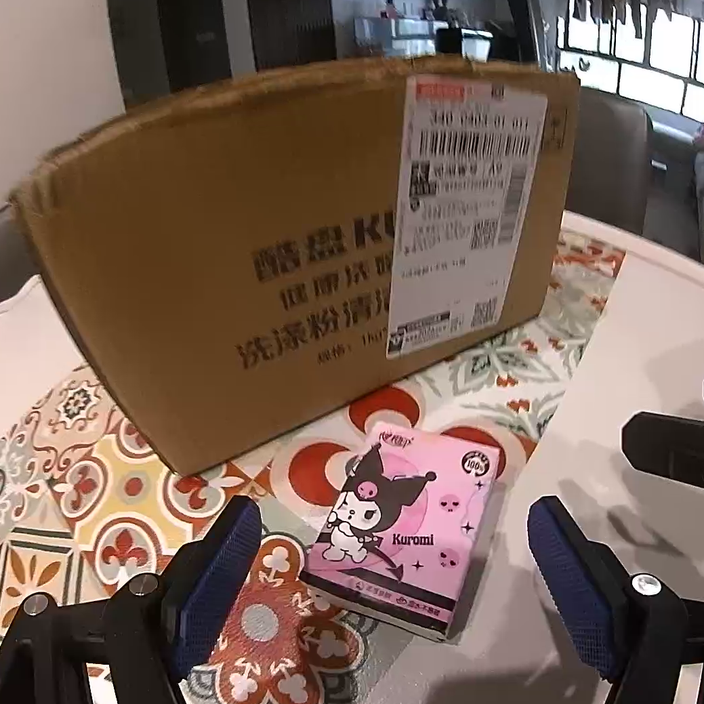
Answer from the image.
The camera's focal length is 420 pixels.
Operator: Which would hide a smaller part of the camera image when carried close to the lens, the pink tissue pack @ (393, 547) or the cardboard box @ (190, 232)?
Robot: the pink tissue pack
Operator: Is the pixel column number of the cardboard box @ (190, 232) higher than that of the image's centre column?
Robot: no
